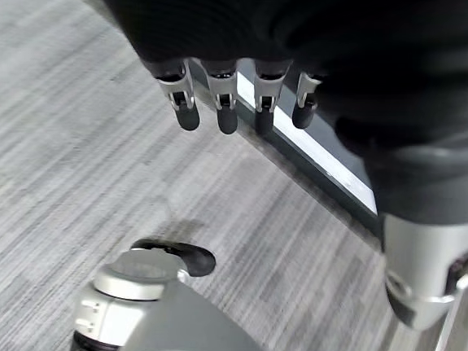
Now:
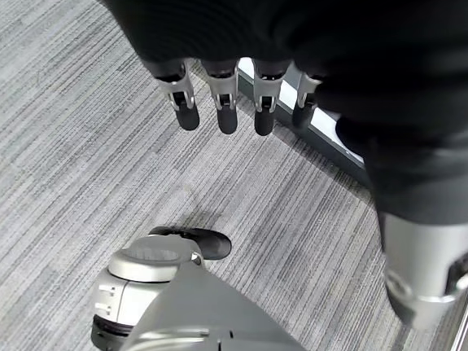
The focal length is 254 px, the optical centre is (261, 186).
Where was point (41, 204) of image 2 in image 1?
[19, 209]
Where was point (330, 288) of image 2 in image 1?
[310, 311]
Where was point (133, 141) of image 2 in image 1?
[123, 151]
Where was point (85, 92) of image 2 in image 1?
[76, 98]
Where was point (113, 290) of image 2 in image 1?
[97, 306]
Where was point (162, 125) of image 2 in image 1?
[153, 138]
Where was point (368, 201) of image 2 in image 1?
[349, 224]
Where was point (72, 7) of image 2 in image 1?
[69, 14]
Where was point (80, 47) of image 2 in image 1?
[74, 54]
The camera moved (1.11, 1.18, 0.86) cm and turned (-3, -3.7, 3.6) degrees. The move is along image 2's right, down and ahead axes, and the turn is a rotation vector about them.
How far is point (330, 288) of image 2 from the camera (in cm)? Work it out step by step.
Same point in image 1: (310, 311)
Lens distortion: small
Without the rotation = (310, 311) rotated by (3, 3.7, -3.6) degrees = (333, 293)
Parallax in y = 293 - 288 = 5 px, too small to triangulate
Depth by eye ≈ 65.8 cm
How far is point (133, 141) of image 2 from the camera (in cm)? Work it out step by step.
Same point in image 1: (123, 151)
Lens distortion: small
Without the rotation = (123, 151) rotated by (3, 3.7, -3.6) degrees = (140, 147)
Parallax in x = 140 - 133 = 7 px, too small to triangulate
Depth by eye ≈ 59.4 cm
